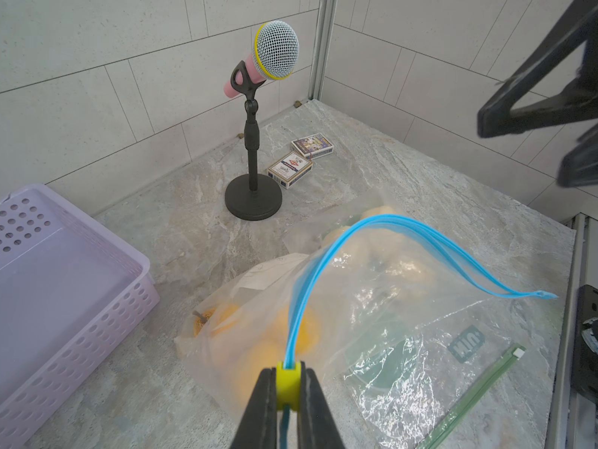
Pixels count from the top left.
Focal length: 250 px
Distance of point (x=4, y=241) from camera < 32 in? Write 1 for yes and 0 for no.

1

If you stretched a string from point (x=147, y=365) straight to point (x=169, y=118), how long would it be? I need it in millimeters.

Around 410 mm.

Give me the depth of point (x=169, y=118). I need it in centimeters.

Around 48.9 cm.

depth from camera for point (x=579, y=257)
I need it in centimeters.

Around 48.9 cm.

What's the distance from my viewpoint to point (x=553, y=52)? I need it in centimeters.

Around 14.1 cm.

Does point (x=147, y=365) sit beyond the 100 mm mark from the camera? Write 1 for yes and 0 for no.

1

